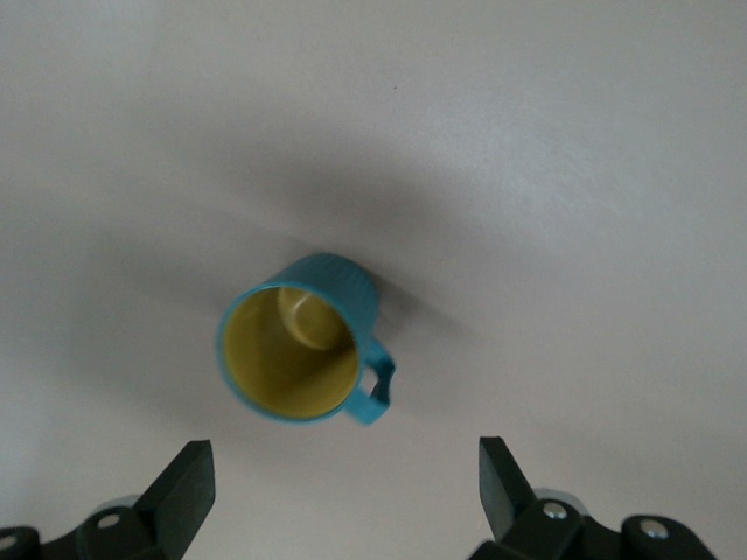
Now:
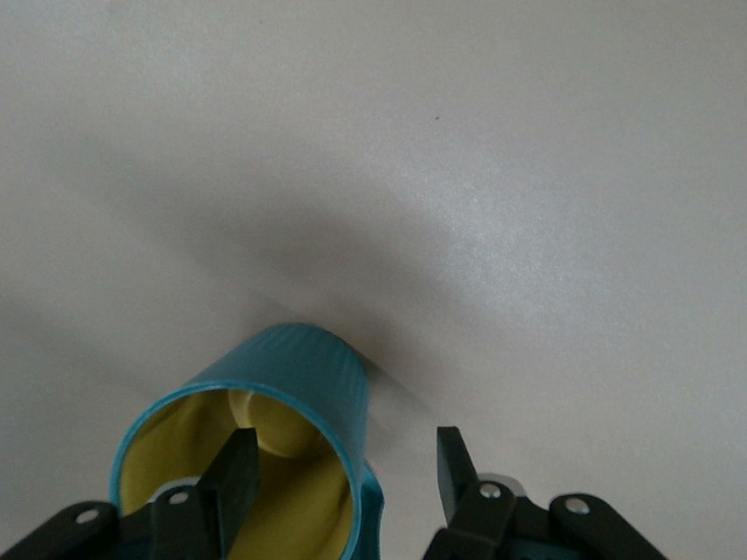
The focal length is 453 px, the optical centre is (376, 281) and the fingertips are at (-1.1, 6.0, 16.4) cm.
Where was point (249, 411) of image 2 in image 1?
[296, 315]
